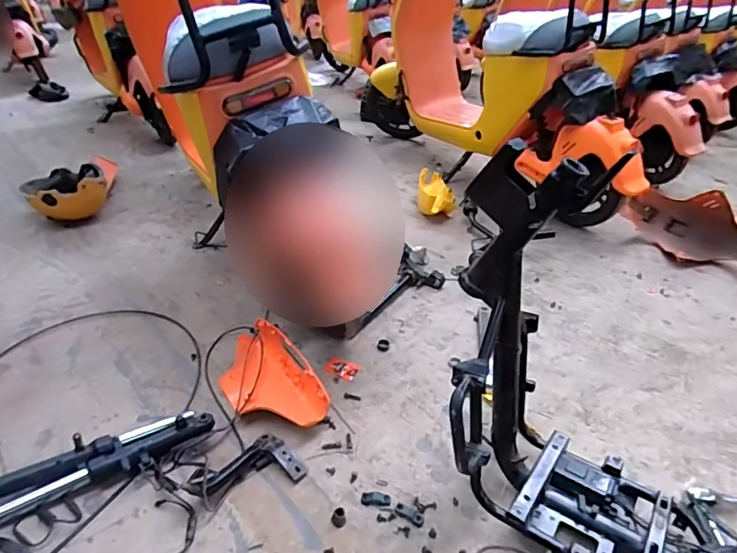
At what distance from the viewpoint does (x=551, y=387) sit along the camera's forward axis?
112.2 centimetres

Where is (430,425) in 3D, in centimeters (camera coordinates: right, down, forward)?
(12.3, 29.8, 99.4)

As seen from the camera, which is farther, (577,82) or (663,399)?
(577,82)

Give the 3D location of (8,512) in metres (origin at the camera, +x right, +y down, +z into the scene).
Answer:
(-0.549, 0.359, 0.714)

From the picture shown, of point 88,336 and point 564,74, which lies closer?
point 88,336

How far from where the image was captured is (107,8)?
87.78 inches

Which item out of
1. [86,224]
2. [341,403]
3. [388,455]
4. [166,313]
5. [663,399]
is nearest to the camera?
[388,455]

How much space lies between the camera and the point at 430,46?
87.59 inches

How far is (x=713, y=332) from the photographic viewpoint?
1351mm

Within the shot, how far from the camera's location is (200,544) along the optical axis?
740mm

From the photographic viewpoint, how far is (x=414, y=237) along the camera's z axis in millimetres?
1665

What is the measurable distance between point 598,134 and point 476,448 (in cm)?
127.0

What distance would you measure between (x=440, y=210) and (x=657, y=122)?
1054 millimetres

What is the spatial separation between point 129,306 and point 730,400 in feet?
4.738

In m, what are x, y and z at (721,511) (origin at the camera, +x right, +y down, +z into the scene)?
(0.590, 0.394, 0.863)

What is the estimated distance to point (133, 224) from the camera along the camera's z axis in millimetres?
1599

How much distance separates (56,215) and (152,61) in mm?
577

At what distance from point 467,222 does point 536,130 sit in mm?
401

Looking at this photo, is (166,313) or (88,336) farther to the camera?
(166,313)

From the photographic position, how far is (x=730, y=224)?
1662 mm

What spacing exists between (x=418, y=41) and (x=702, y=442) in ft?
6.075

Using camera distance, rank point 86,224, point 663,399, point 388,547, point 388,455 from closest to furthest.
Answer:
point 388,547, point 388,455, point 663,399, point 86,224

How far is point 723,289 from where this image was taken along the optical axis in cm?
155.0
